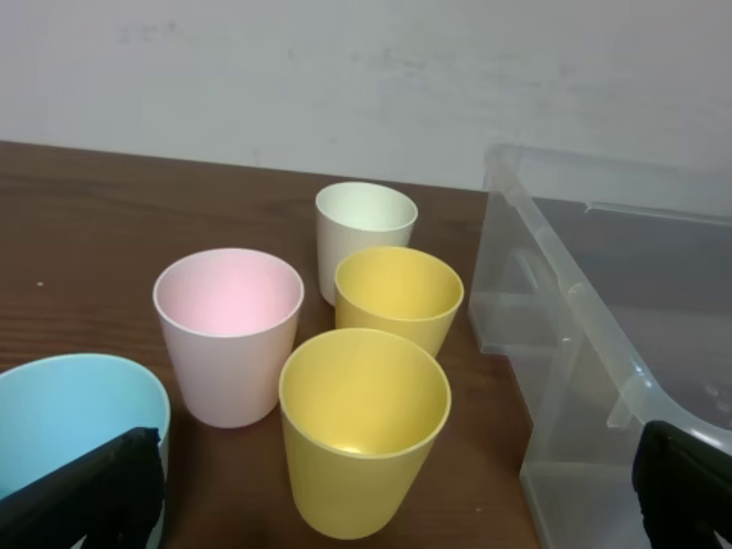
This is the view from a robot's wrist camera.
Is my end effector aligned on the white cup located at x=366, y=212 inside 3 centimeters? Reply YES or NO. NO
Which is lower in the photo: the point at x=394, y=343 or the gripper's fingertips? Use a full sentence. In the photo, the gripper's fingertips appear lower than the point at x=394, y=343.
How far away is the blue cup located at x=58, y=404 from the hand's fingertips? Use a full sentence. Distance from the claw tips to the blue cup located at x=58, y=404 is estimated at 18.0 centimeters.
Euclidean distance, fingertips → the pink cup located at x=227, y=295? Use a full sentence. The pink cup located at x=227, y=295 is located 22.2 centimeters from the end effector's fingertips.
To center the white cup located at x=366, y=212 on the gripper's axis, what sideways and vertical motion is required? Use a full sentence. The alignment correction needed for the white cup located at x=366, y=212 in the end effector's frame is 1.8 centimeters left and 5.5 centimeters down.
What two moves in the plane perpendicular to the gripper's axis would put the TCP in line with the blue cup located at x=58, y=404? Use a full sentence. Aligning the claw with the blue cup located at x=58, y=404 in the gripper's frame takes 13.9 centimeters left and 6.8 centimeters down.
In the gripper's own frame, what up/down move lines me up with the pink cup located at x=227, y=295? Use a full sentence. For the arm to point straight at the pink cup located at x=227, y=295, its up/down shift in the end effector's frame is 6.8 centimeters down.
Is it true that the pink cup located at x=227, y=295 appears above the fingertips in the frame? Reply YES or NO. YES.
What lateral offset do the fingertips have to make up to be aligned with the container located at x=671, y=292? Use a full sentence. The sideways correction needed to align the end effector with the container located at x=671, y=292 is 25.7 centimeters right.
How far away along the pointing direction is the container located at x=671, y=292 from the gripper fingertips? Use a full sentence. Looking down the gripper's axis, the fingertips are behind the container located at x=671, y=292 by 32.6 centimeters.
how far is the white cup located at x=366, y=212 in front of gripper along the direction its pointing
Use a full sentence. The white cup located at x=366, y=212 lies ahead of the gripper tips, along the gripper axis, by 30.1 centimeters.
